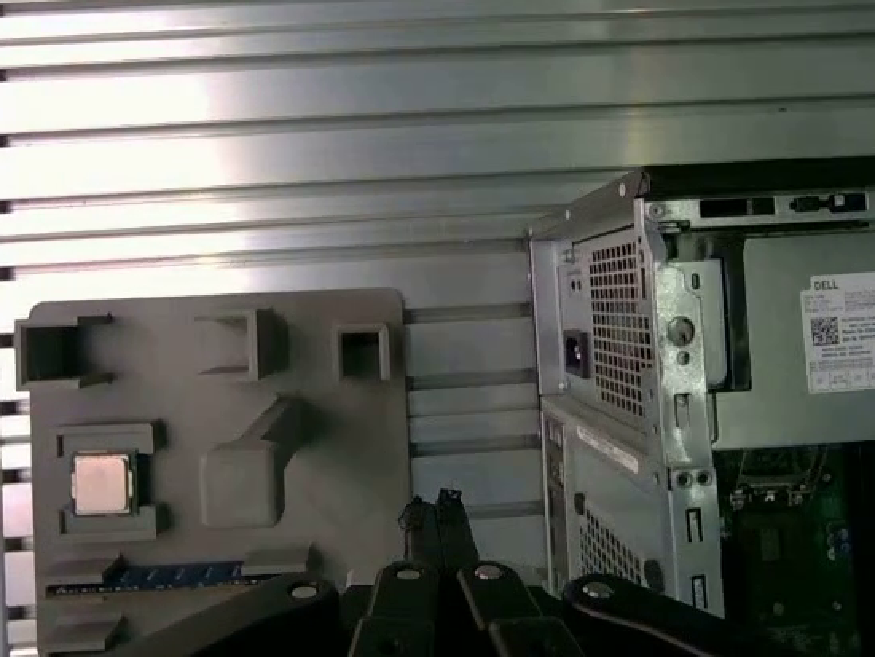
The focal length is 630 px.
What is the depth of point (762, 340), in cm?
22.6
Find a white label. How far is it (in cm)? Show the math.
Pixel: (853, 313)
Edges: (853, 275), (861, 390)
Size in the image = √((861 - 853)² + (390 - 275)²) = 115 px
Real size ≈ 4.2 cm
Depth = focal length · real size / size in the image = 630 · 4.2 / 115 = 23.0 cm
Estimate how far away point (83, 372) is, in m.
0.36
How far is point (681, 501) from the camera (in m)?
0.21
